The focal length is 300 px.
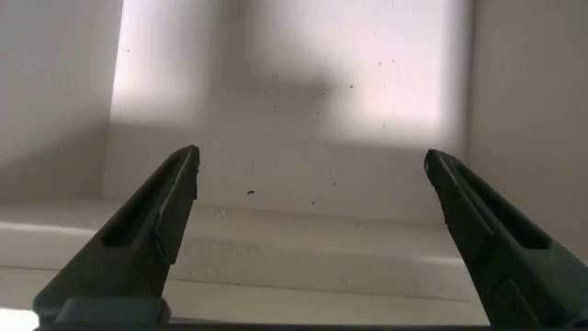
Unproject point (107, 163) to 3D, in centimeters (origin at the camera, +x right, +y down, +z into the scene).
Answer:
(-16.9, -0.2, 27.2)

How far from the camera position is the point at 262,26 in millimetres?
284

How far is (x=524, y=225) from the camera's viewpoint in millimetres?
84

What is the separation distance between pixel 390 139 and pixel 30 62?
0.28 m

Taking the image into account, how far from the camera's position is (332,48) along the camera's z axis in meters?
0.29

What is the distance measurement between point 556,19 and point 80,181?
14.16 inches

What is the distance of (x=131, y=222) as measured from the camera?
8.6 centimetres

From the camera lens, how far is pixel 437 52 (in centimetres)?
28.6

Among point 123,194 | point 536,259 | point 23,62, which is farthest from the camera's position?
point 123,194

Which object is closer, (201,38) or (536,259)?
(536,259)

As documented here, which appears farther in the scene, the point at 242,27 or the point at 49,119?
the point at 242,27

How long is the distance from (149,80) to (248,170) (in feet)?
0.40

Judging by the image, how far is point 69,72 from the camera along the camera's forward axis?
0.697 feet

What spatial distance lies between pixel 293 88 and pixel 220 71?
71 millimetres

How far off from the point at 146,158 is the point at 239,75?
11.5 cm

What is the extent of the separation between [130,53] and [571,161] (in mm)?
339

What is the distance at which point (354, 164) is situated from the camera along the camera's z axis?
0.29 metres

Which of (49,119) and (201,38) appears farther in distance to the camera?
(201,38)

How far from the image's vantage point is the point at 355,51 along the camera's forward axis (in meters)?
0.29

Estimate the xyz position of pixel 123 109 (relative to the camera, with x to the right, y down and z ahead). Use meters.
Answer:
(-0.153, -0.050, 0.270)

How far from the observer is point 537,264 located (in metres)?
0.07

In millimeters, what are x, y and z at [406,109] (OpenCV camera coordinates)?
(109, -54, 289)

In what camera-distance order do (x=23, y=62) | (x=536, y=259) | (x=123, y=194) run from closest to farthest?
(x=536, y=259), (x=23, y=62), (x=123, y=194)
